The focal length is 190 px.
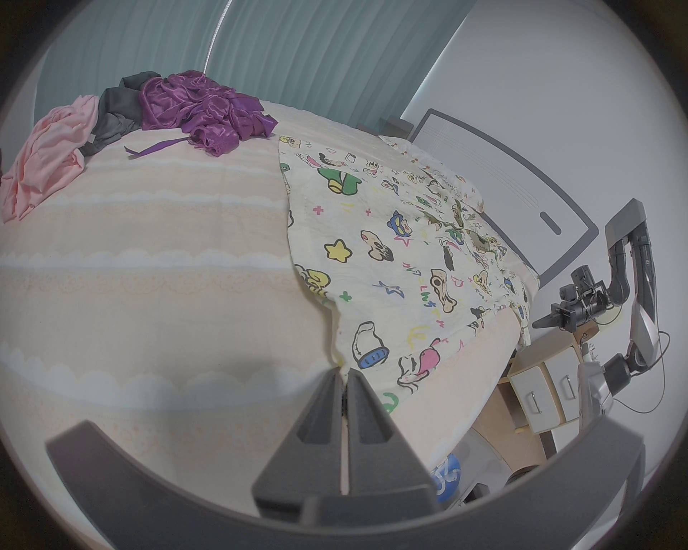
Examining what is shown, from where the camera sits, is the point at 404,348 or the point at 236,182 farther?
the point at 236,182

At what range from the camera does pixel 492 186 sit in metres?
0.882

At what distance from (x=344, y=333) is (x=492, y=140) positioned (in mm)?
1503

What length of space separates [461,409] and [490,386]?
0.065 m

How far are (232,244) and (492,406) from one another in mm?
1167

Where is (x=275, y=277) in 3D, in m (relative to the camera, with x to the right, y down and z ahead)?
(-0.043, 0.001, 0.114)

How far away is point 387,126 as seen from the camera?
145.3cm

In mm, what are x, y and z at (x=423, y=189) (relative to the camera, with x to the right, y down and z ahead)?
(233, -247, 480)

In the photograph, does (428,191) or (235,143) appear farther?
(428,191)

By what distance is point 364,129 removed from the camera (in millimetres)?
1403

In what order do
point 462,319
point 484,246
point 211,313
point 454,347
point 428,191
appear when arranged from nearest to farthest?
point 211,313 → point 454,347 → point 462,319 → point 484,246 → point 428,191

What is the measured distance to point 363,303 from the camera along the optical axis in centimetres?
11.9

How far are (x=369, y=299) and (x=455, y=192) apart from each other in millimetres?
890

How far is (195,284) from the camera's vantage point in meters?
0.087

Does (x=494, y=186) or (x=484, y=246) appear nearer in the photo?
(x=484, y=246)

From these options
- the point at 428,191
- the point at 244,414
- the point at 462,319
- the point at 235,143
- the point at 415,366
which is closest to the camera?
the point at 244,414

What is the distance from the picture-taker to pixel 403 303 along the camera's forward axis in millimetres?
136

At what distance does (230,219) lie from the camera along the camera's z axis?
131 millimetres

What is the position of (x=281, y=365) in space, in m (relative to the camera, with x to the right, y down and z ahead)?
(-0.030, 0.044, 0.082)

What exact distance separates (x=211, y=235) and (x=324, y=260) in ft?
0.276

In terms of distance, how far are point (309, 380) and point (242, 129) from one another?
1.185 feet

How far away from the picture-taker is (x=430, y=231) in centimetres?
26.8

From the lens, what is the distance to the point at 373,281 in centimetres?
13.9
